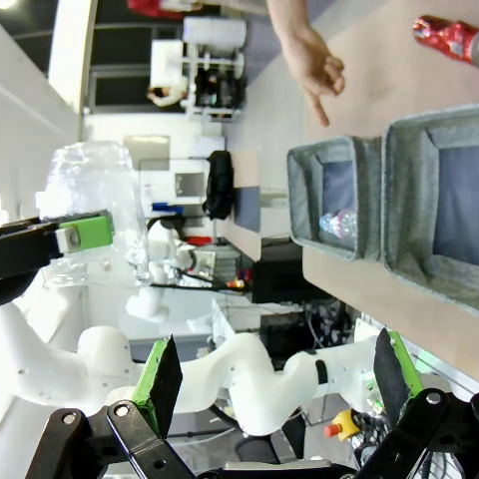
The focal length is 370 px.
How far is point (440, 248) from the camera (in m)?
0.477
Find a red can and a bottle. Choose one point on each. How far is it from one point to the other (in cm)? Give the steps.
Red can: at (460, 40), depth ≈ 34.1 cm
Bottle: at (340, 224), depth ≈ 67.6 cm
Gap in the image plane ≈ 22.4 cm
Depth gap = 67.6 − 34.1 = 33.5 cm
Total distance = √(gap in the image plane² + depth gap²) = √(22.4² + 33.5²) = 40.3 cm
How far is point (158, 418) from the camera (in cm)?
11.1
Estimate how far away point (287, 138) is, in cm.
317.8
